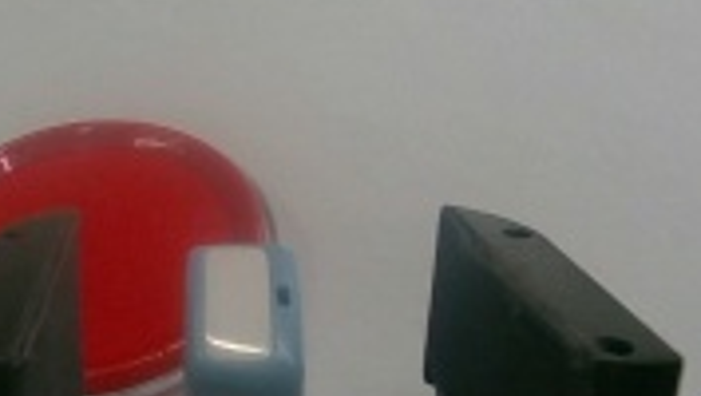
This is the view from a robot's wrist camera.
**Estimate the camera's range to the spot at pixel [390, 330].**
~18 cm

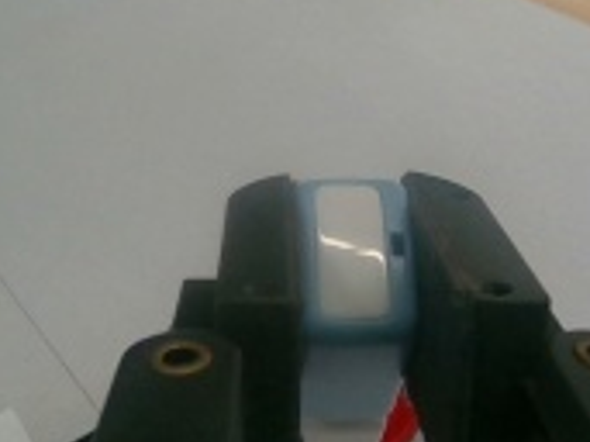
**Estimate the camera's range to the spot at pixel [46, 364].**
~23 cm

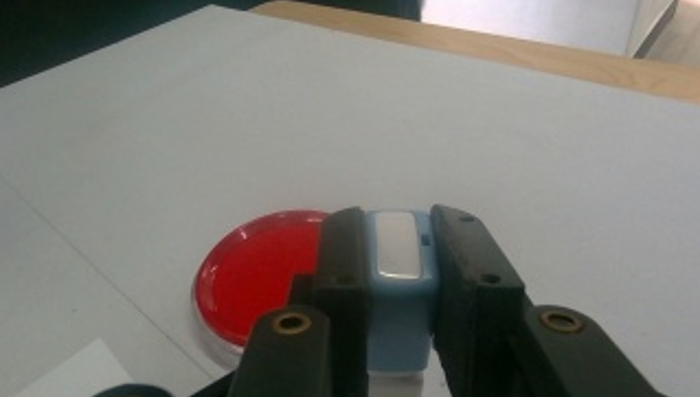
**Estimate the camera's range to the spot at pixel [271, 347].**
~6 cm

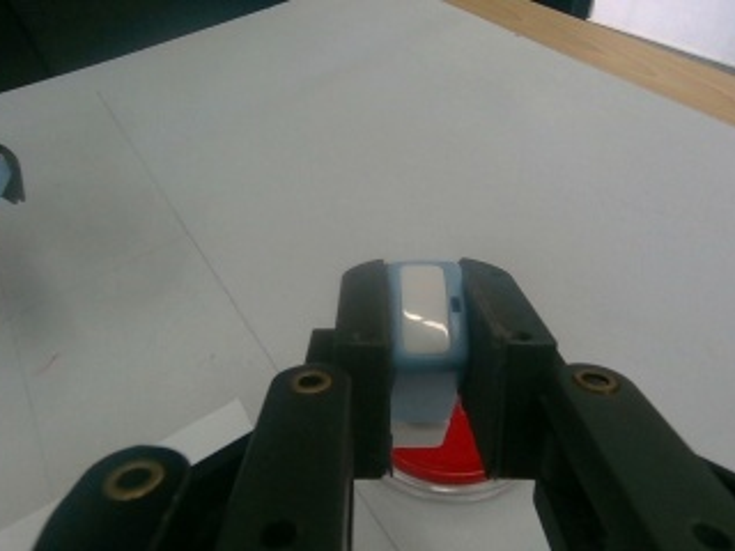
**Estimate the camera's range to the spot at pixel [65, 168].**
~32 cm

